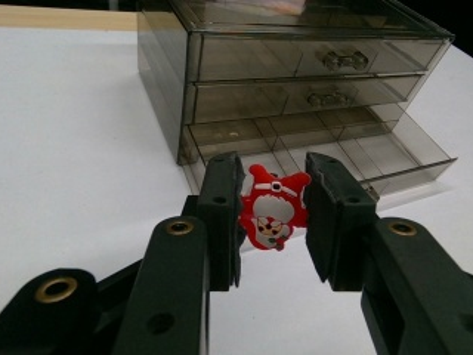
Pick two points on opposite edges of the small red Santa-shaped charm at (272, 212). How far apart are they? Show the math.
Actual size ≈ 2.2 cm
Edges: (270, 247), (276, 177)
Size in the image = √((276 - 270)² + (247 - 177)²) = 70 px
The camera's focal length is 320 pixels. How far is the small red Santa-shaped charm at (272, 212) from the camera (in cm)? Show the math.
Distance = focal length · actual size / size in the image = 320 · 2.2 / 70 = 10.1 cm
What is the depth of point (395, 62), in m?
0.259
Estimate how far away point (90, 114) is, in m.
0.258
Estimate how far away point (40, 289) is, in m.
0.058
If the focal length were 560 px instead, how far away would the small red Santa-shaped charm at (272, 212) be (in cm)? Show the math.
Distance = focal length · actual size / size in the image = 560 · 2.2 / 70 = 17.6 cm
